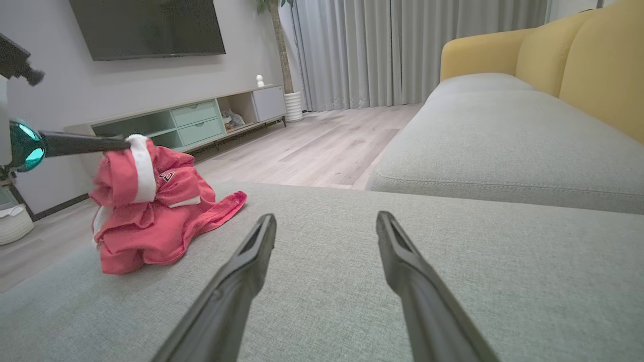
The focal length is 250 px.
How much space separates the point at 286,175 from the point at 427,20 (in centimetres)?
274.7

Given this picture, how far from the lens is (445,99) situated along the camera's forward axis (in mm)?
1121

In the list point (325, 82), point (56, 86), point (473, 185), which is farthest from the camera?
point (325, 82)

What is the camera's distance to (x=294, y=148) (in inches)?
84.46

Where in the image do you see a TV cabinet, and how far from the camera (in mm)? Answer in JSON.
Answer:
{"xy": [191, 123], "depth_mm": 2036}

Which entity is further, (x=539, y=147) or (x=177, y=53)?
(x=177, y=53)

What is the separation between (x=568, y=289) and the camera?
0.568 ft

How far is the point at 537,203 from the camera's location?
407 millimetres

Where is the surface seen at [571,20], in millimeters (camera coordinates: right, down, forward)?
(1140, -832, 1054)

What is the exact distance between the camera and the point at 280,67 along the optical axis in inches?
133.34

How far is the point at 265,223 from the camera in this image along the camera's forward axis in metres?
0.10

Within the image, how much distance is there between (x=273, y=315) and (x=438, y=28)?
3661 millimetres

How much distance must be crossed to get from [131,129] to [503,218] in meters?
2.39

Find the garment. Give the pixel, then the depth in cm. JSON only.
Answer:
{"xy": [150, 215], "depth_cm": 29.1}

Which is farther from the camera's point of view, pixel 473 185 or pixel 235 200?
pixel 473 185

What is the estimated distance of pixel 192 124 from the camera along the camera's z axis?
2.04 m

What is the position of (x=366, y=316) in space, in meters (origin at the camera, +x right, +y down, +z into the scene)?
(0.032, 0.084, 0.182)

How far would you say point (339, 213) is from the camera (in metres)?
0.33

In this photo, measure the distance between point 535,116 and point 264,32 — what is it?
3332mm
